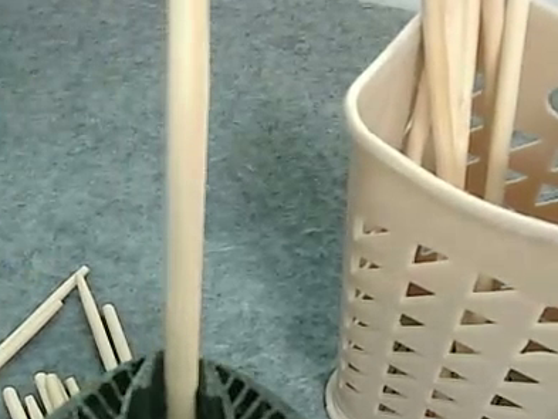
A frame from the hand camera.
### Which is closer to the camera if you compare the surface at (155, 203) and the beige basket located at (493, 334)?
The beige basket located at (493, 334).

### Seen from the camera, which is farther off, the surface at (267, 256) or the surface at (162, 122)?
The surface at (162, 122).

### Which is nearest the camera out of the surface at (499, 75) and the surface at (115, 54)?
The surface at (499, 75).

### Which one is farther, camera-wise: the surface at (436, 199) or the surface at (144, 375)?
The surface at (436, 199).

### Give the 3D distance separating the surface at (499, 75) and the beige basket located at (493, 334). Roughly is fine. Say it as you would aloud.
Seventy-one millimetres.

